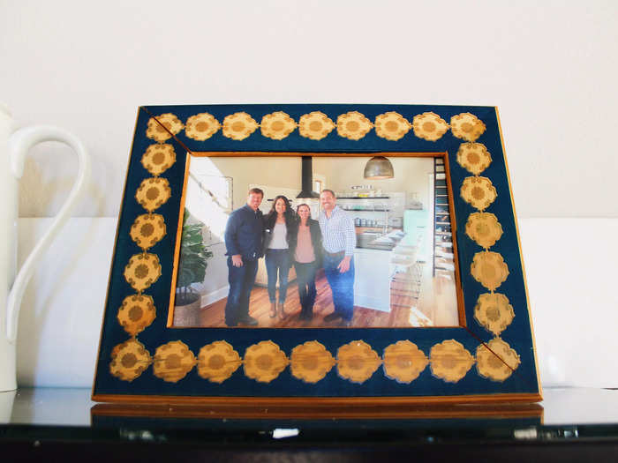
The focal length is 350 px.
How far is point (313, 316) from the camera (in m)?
0.18
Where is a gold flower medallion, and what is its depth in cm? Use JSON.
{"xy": [264, 362], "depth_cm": 16.9}
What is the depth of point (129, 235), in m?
0.18
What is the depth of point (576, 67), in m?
0.24
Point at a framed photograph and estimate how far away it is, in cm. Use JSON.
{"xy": [315, 259], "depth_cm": 18.9}
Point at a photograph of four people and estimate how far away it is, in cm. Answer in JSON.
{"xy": [313, 246], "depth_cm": 19.0}
